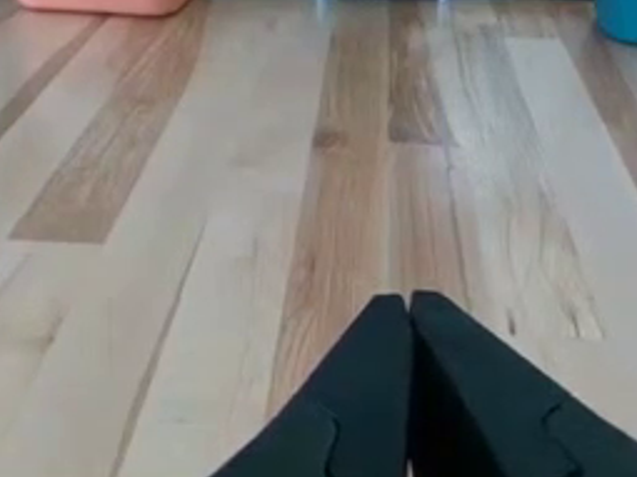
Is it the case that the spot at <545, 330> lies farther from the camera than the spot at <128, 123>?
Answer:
no
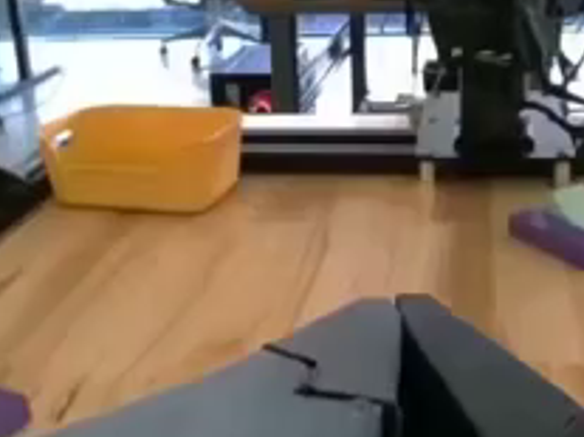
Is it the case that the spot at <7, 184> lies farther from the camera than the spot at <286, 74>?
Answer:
no
